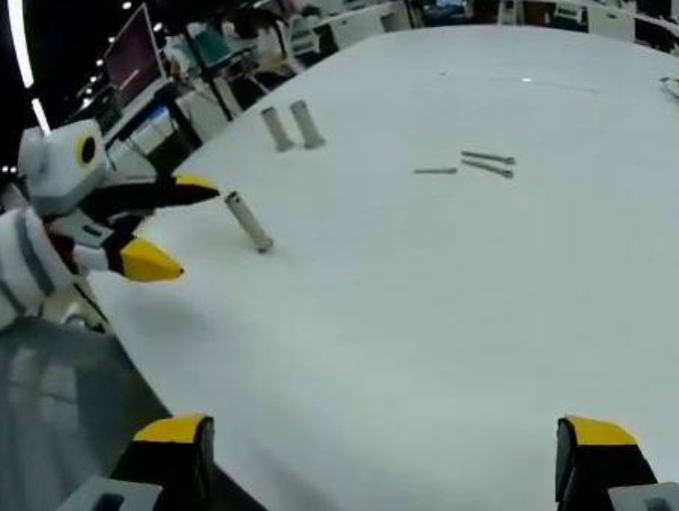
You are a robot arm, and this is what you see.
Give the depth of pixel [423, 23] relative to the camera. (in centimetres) 324.2
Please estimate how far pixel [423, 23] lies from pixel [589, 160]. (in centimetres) 429.1
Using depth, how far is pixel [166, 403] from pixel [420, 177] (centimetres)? 29.5
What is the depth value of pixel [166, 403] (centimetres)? 21.2
